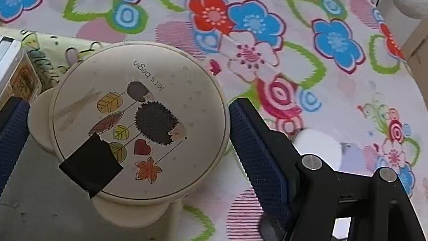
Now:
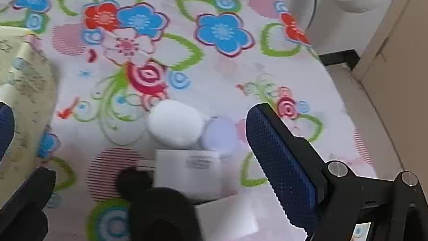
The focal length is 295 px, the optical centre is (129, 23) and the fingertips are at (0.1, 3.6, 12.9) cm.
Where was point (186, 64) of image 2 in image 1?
[312, 81]
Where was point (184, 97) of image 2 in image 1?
[318, 123]
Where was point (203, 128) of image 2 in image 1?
[341, 160]
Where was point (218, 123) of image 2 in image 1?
[351, 153]
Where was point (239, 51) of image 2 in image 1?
[354, 67]
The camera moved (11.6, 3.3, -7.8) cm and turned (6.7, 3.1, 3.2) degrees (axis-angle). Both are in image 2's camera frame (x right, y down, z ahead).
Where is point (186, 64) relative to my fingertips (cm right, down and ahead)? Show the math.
In image 1: (312, 81)
Lens distortion: too large to triangulate
Estimated depth ≈ 34.2 cm
Right of the camera ≈ 6.8 cm
Down from the camera ≈ 4.9 cm
Offset = (right, down, depth) − fingertips = (6.8, 4.9, 34.2) − (0.1, 3.6, 12.9) = (6.7, 1.3, 21.3) cm
Between the fingers? no
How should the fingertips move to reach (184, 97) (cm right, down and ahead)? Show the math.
In image 1: (318, 123)
Lens distortion: too large to triangulate
Estimated depth ≈ 30.6 cm
Right of the camera ≈ 6.0 cm
Down from the camera ≈ 8.0 cm
Offset = (right, down, depth) − fingertips = (6.0, 8.0, 30.6) − (0.1, 3.6, 12.9) = (5.9, 4.4, 17.7) cm
Between the fingers? no
